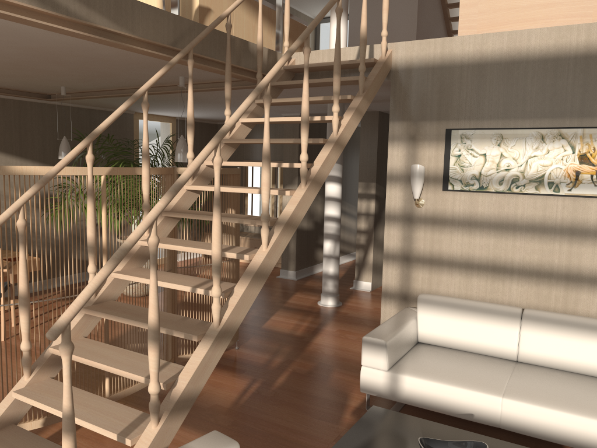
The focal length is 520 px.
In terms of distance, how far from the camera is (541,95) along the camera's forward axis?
3.74 m

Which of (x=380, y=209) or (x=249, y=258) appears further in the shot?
(x=380, y=209)

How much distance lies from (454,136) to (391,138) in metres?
0.52

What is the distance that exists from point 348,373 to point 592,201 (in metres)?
2.24

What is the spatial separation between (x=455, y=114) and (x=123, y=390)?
316cm

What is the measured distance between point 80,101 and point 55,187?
1.18 meters

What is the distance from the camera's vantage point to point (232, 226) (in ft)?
14.5

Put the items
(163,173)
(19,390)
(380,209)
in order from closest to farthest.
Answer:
(19,390), (163,173), (380,209)

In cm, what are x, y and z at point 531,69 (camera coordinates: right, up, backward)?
(170, 112, -376)

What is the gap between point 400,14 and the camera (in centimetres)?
787

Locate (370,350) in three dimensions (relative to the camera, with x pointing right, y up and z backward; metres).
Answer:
(0.47, -0.82, -3.38)

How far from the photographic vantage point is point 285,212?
10.2ft

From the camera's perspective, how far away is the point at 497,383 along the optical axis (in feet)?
10.3

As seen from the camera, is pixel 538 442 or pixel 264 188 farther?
pixel 538 442

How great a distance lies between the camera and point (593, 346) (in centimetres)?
328

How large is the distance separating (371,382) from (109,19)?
281cm

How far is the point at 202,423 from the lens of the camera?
336 cm

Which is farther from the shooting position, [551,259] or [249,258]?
[551,259]

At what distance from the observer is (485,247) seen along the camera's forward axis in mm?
4025

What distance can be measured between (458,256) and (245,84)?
2.54 m

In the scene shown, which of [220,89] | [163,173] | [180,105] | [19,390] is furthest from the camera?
[180,105]

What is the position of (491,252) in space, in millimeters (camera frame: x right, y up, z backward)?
(1498, -224, -4008)

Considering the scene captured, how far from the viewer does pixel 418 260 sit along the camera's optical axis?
431 cm
